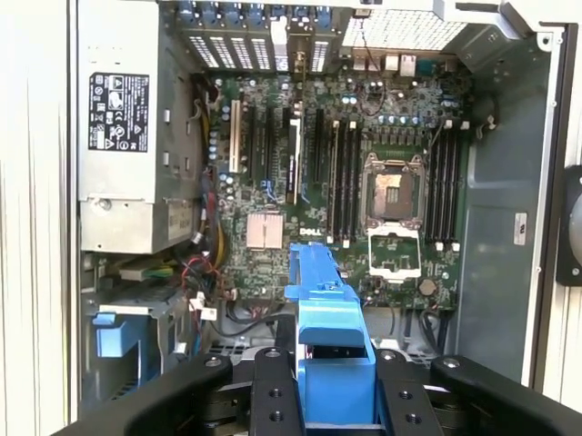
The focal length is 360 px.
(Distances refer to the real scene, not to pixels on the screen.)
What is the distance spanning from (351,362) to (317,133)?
0.37 meters

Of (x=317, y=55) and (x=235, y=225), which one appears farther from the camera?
(x=235, y=225)

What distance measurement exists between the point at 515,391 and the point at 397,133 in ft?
1.27

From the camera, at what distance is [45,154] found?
0.48m

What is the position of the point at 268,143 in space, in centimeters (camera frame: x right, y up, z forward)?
(-2.7, 9.7, 44.0)

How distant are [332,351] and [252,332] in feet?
1.26

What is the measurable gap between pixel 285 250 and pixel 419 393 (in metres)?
0.37

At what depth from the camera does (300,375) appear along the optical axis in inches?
4.21

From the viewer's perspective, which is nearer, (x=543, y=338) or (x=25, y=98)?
(x=543, y=338)

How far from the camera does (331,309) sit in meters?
0.12

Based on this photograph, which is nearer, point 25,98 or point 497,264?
point 497,264

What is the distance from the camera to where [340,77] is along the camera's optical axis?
44.1 cm

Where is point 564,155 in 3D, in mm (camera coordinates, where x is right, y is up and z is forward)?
(232, 57, 302)

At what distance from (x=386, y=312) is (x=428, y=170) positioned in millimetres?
191

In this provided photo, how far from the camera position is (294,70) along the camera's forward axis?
432 millimetres

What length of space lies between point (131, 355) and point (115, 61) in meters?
0.32

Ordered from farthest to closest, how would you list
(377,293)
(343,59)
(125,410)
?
(377,293) → (343,59) → (125,410)

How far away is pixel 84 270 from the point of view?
1.075 feet

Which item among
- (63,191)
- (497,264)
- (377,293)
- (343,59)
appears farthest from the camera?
(377,293)

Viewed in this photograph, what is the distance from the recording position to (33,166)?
481mm

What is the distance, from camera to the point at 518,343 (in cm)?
33.0

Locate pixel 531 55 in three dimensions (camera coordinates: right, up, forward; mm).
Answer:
(217, 151, 321)

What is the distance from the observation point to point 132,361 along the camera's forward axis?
0.43 metres
